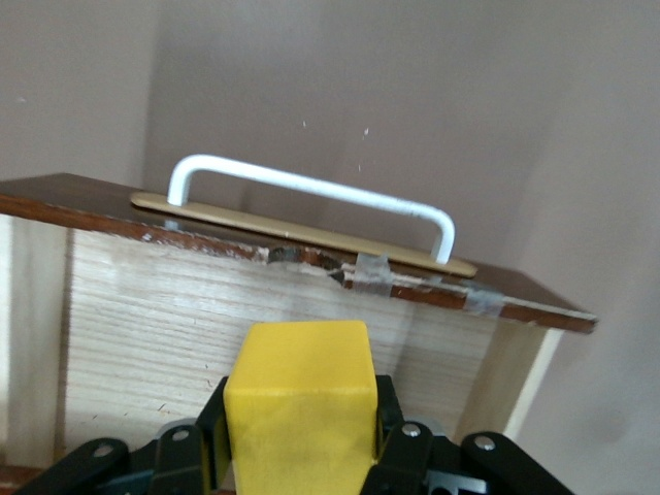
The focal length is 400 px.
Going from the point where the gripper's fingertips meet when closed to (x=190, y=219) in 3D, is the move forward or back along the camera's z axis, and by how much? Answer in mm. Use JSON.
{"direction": "forward", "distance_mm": 50}

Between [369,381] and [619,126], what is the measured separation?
385mm

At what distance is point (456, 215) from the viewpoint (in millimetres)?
389

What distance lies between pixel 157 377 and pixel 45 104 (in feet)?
0.817

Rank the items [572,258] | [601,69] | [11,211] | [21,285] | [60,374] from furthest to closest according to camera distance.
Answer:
[572,258] > [601,69] > [60,374] > [21,285] > [11,211]

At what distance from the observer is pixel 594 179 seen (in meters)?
0.385

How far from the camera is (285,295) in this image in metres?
0.273

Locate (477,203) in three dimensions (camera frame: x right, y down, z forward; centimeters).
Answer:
(14.1, -4.4, 38.6)

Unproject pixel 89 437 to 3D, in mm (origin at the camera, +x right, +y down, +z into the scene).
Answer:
(-183, 142, 297)

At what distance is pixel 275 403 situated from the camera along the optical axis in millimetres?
124

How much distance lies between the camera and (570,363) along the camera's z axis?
0.457 meters

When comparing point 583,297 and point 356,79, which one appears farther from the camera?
point 583,297

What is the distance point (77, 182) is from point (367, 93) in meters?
0.234

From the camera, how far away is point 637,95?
14.20 inches

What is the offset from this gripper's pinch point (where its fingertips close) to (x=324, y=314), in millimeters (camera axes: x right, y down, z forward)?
(5, -14, 116)

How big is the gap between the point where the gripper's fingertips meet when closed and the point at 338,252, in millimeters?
82

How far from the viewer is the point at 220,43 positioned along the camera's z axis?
1.074ft

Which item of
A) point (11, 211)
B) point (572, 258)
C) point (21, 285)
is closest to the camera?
point (11, 211)

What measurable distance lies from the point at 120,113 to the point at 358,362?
1.047 ft

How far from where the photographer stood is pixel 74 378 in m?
0.282

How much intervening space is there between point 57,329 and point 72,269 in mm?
43

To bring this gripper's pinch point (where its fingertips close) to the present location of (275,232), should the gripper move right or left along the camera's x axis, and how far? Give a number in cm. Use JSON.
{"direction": "left", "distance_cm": 2.0}

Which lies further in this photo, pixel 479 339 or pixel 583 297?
pixel 583 297

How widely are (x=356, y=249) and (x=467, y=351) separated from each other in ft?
0.446

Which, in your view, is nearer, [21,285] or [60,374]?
[21,285]

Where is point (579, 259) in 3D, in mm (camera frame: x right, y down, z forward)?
(257, 11, 413)

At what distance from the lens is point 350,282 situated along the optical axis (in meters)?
0.203
